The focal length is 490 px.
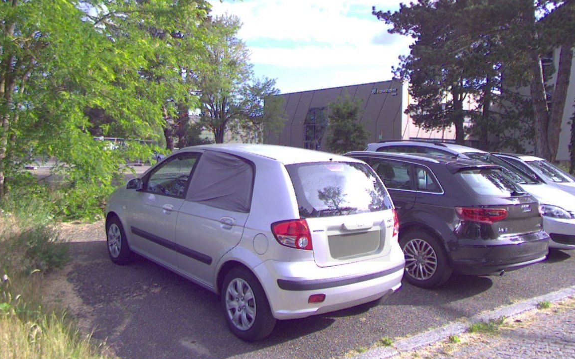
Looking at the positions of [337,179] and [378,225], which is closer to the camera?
[378,225]

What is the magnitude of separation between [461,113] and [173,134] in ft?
88.2

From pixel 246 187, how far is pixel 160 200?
1.30 meters

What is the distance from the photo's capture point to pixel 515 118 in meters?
45.1

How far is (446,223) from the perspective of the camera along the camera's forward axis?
18.2 feet

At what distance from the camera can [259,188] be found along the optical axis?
392 cm

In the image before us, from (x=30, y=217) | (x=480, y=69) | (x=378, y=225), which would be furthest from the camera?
(x=480, y=69)

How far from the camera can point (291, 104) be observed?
76457 mm

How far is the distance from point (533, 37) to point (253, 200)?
16693 millimetres

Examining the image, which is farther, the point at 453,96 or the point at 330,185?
the point at 453,96

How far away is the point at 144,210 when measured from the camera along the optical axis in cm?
500

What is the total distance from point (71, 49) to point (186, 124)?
1552 inches

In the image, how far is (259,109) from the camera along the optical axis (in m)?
46.0

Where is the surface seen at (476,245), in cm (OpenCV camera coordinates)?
(191, 64, 536)

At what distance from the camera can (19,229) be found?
547 cm

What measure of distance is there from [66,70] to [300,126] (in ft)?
227

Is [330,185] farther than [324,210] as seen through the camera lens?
Yes

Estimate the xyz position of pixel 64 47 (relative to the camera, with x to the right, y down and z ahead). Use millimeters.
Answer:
(-2701, -1535, 5580)

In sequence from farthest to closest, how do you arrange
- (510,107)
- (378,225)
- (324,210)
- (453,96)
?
(453,96) → (510,107) → (378,225) → (324,210)

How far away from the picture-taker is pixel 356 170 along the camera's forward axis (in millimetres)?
4573

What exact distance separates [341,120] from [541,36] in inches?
1385

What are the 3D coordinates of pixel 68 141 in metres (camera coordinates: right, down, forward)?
(-2.70, -0.44, 5.74)

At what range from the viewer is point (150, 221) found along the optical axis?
193 inches
